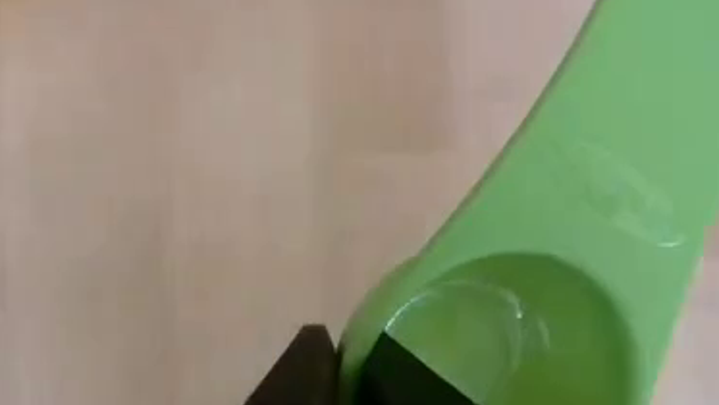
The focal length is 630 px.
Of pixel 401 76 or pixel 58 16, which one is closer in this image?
pixel 58 16

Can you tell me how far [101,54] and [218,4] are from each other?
0.039m

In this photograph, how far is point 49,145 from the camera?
17.6cm

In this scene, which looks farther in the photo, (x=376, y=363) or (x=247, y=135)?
(x=247, y=135)

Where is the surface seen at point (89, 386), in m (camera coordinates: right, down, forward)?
(-0.082, 0.056, 0.178)

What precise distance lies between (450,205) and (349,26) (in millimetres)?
67

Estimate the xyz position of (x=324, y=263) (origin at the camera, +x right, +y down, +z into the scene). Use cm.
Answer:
(-1.2, 2.0, 20.2)

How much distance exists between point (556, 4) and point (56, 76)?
16.6 centimetres

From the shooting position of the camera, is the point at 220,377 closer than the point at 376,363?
No

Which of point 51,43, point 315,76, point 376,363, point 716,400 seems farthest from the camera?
point 716,400

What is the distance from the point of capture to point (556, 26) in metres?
0.227

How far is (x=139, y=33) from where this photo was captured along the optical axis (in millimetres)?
185

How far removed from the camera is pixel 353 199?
20.5 cm

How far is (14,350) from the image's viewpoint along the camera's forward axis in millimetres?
172

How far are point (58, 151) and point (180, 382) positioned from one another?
0.080 meters

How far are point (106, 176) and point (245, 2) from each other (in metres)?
0.069

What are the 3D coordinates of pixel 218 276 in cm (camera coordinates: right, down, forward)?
(-4.4, 2.3, 19.1)

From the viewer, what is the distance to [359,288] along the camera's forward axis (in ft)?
0.673

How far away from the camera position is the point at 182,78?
188 millimetres

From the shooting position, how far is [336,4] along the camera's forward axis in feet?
0.667

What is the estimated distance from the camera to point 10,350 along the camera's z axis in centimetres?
17.1

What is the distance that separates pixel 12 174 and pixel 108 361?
0.063m

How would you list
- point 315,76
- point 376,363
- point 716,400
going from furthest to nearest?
point 716,400
point 315,76
point 376,363
